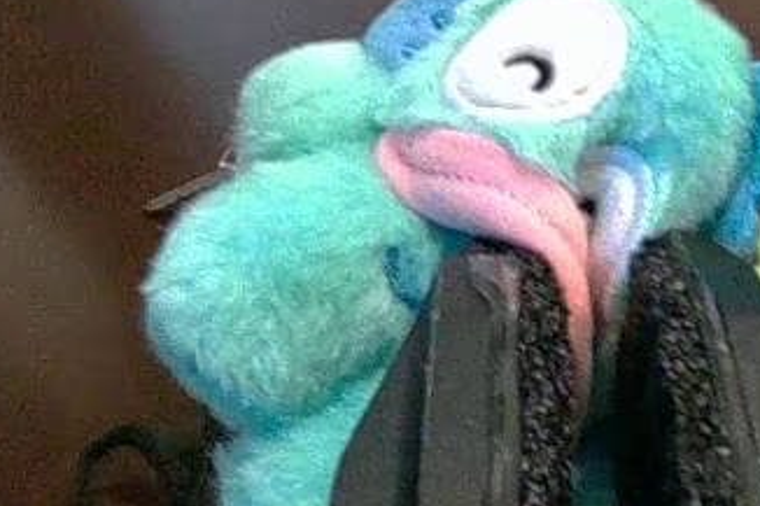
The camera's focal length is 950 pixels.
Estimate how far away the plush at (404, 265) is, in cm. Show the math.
True span: about 7.5 cm
Endpoints: (205, 405), (736, 33)
Apparent span = sqrt((736 - 205)^2 + (405 - 33)^2) = 648 px
Distance from the camera = focal length * true span / apparent span = 950 * 7.5 / 648 = 11.0 cm
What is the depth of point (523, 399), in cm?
7.9
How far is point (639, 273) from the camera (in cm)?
9.5
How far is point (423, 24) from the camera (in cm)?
13.3
